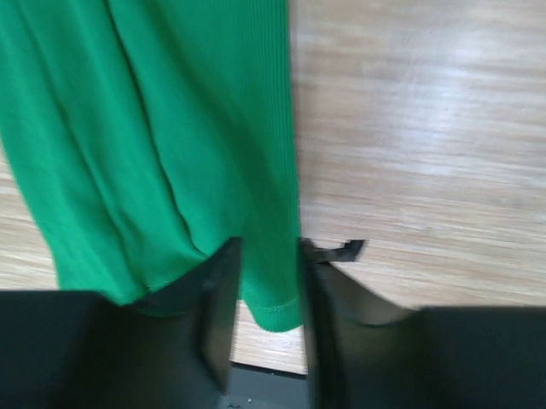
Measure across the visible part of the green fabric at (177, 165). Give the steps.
Real span: about 14.7 cm
Edges: (11, 165), (295, 165)
Span in the image = 295 - 11 = 284 px
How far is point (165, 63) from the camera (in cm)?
13.8
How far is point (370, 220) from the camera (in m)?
0.171
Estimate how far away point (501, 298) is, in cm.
18.2
